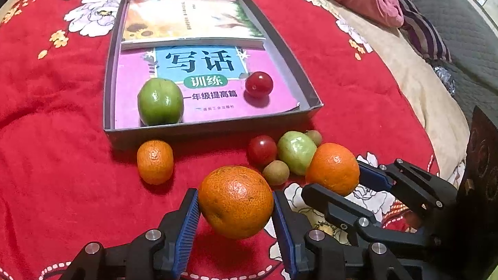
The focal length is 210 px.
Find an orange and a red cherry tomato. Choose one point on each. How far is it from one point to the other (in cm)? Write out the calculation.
Orange: pixel (235, 197), depth ≈ 9.9 cm
Red cherry tomato: pixel (259, 84), depth ≈ 22.6 cm
Difference in the image plane ≈ 9.2 cm
Depth difference = 22.6 − 9.9 = 12.7 cm
Distance = √(difference in the image plane² + depth difference²) = √(9.2² + 12.7²) = 15.7 cm
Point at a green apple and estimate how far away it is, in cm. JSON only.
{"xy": [296, 147], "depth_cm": 20.7}
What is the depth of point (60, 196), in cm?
13.6
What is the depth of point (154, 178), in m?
0.161
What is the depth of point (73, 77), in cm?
19.0
